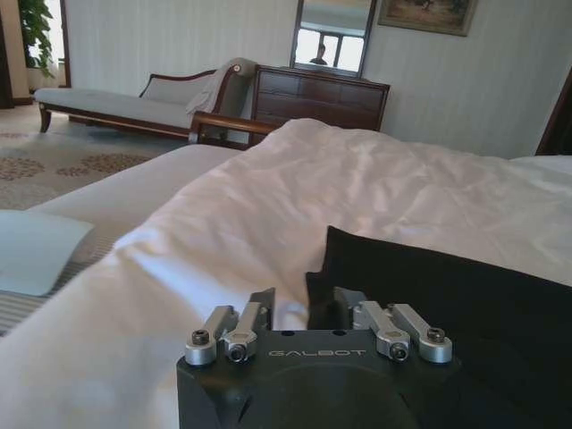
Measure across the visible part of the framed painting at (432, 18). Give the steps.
Real size ≈ 80.3 cm
Edges: (379, 18), (471, 18)
Size in the image = 471 - 379 = 92 px
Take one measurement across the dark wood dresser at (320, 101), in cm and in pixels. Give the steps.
Real size ≈ 115.0 cm
Edges: (253, 92), (384, 110)
Size in the image = sqrt((384 - 253)^2 + (110 - 92)^2) = 132 px
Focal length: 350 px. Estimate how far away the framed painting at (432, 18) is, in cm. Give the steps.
Distance = focal length * real size / size in the image = 350 * 80.3 / 92 = 305.5 cm
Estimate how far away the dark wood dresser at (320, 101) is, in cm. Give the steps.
Distance = focal length * real size / size in the image = 350 * 115.0 / 132 = 304.9 cm
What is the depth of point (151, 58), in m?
3.595
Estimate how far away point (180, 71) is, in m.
3.604
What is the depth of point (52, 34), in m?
4.474
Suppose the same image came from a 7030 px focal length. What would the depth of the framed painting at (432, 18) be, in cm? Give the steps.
Distance = focal length * real size / size in the image = 7030 * 80.3 / 92 = 6136.0 cm
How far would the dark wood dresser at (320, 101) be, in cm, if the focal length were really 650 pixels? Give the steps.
Distance = focal length * real size / size in the image = 650 * 115.0 / 132 = 566.3 cm
